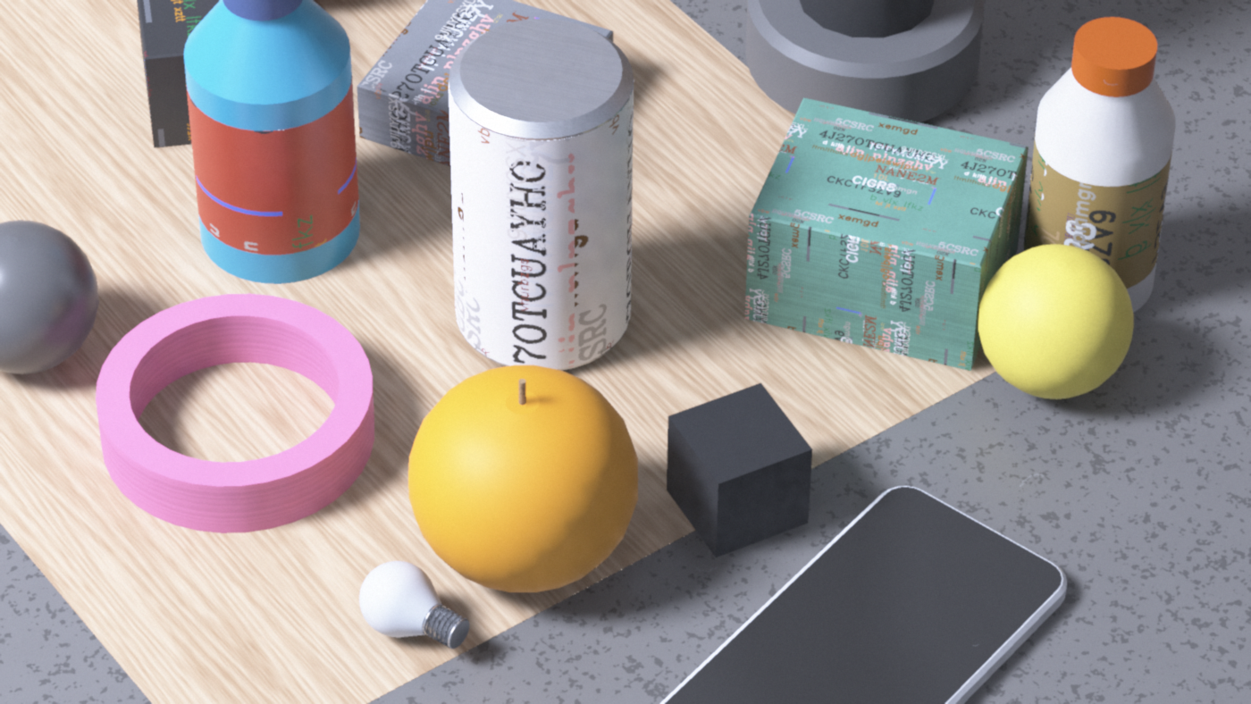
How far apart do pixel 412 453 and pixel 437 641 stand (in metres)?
0.066

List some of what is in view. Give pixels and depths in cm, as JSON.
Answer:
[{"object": "ball", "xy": [1055, 322], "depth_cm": 138.9}, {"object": "bottle", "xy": [1104, 155], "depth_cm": 140.2}]

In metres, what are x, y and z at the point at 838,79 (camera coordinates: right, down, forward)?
(0.084, -0.107, 1.516)

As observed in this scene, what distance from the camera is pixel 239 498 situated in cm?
136.4

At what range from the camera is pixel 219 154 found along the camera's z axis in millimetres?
1432

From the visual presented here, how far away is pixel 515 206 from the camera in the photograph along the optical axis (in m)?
1.376

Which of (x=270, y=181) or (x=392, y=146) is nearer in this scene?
(x=270, y=181)

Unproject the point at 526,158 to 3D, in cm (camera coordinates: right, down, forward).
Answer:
(-3.5, -6.8, 135.9)

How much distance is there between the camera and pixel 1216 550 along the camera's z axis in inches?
54.08

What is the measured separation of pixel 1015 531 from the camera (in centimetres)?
138.0

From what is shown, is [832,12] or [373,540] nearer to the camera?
[373,540]

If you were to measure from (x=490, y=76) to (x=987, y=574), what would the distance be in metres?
0.249

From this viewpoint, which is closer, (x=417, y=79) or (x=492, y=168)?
(x=492, y=168)

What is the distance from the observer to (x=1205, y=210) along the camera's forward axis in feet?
4.939

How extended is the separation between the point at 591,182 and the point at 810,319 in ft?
0.391

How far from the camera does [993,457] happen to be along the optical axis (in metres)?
1.406

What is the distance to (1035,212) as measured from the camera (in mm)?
1442

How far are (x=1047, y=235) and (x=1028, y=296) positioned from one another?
0.175ft
